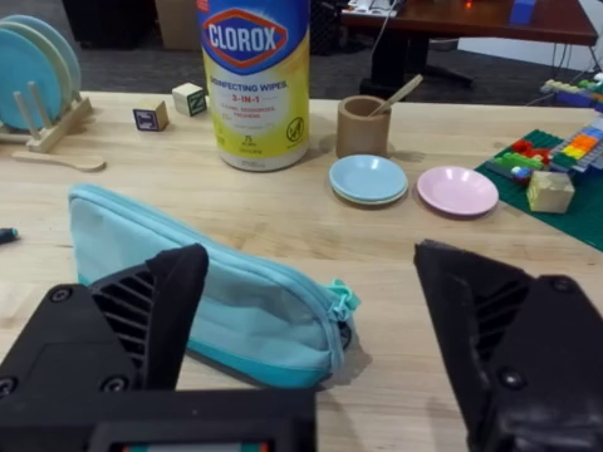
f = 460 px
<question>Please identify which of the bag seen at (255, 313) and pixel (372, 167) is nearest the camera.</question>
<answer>bag seen at (255, 313)</answer>
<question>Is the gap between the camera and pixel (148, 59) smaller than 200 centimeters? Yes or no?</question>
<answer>No</answer>
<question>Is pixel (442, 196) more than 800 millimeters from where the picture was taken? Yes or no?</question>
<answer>No</answer>
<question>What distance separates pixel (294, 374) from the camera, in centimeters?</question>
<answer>29.4</answer>
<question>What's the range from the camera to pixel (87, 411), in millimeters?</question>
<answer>100</answer>
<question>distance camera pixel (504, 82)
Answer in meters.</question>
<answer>2.722</answer>
